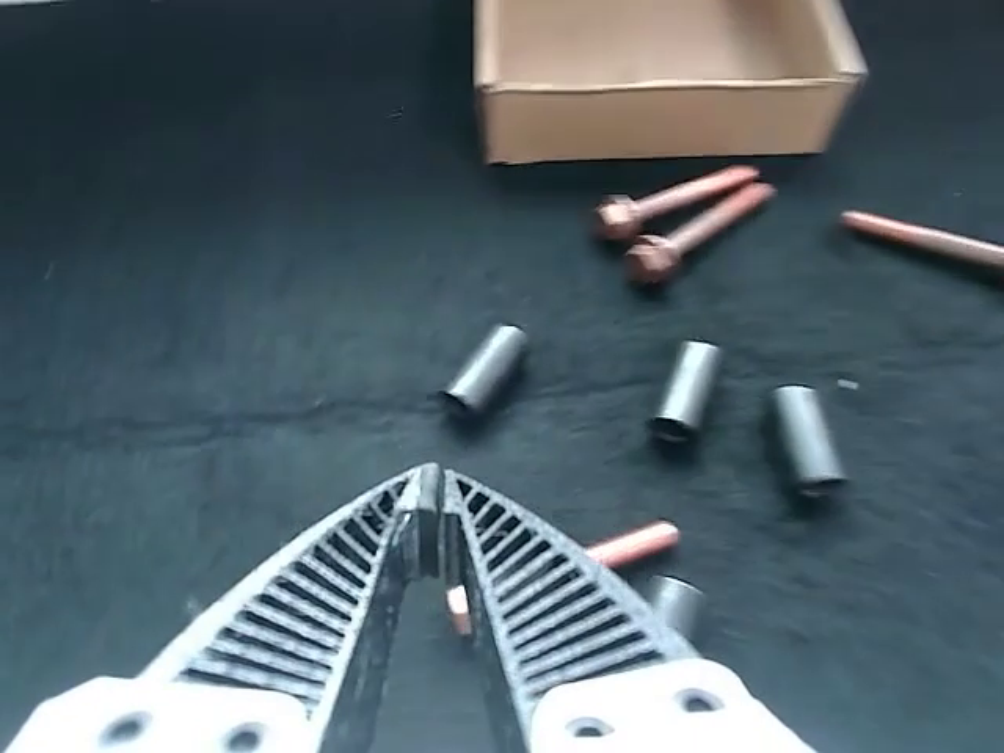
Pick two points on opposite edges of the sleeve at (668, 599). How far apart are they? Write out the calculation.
Physical size ≈ 1.7 cm
Opposite edges: (646, 587), (696, 615)
Apparent size = sqrt((696 - 646)^2 + (615 - 587)^2) = 57 px
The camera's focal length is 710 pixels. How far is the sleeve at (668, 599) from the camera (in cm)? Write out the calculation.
Distance from the camera = focal length * physical size / apparent size = 710 * 1.7 / 57 = 21.2 cm
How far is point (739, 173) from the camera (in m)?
0.357
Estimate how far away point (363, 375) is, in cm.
30.5
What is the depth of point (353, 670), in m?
0.088
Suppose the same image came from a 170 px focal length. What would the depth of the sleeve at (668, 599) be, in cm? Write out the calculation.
Distance from the camera = focal length * physical size / apparent size = 170 * 1.7 / 57 = 5.1 cm
